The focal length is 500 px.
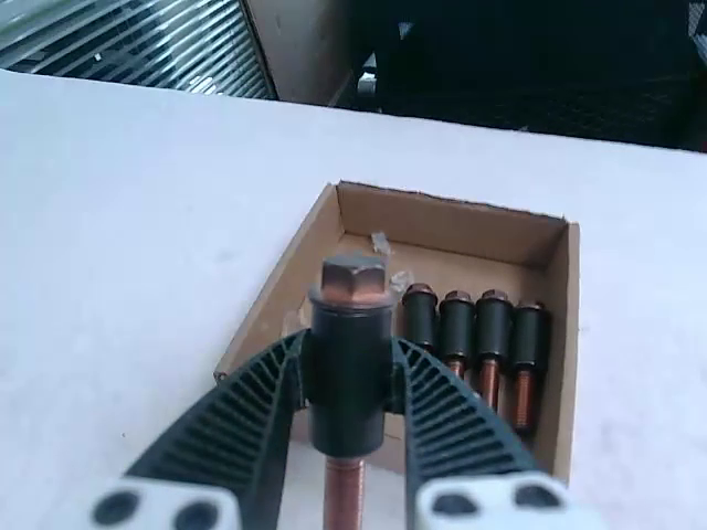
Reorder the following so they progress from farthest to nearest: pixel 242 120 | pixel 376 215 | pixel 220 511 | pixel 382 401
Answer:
1. pixel 242 120
2. pixel 376 215
3. pixel 382 401
4. pixel 220 511

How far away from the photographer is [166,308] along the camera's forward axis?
342 millimetres

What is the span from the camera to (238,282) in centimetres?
35.7

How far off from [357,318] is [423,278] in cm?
22.5

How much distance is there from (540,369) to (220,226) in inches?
10.37

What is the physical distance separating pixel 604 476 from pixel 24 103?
2.185 ft

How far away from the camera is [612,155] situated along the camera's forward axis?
437 mm

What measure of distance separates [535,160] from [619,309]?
0.173 metres

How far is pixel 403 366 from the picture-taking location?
0.119 metres

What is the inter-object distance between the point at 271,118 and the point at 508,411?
380 mm

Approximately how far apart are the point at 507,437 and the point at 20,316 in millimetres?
363

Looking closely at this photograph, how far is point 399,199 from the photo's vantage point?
330mm

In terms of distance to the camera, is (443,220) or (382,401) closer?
(382,401)

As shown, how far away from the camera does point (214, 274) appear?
14.29 inches

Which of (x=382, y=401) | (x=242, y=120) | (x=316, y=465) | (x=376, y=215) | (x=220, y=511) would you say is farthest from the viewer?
(x=242, y=120)

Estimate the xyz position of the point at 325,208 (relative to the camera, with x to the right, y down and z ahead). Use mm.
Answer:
(-23, -39, 334)

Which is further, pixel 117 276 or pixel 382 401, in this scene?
pixel 117 276

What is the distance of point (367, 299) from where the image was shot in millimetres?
120

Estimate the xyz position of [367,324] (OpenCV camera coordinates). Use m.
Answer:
(0.002, 0.014, 0.119)

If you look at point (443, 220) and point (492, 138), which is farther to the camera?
point (492, 138)

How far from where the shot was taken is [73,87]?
1.929 feet

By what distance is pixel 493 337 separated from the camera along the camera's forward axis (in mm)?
273

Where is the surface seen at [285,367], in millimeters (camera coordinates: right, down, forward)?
(-17, 24, 116)
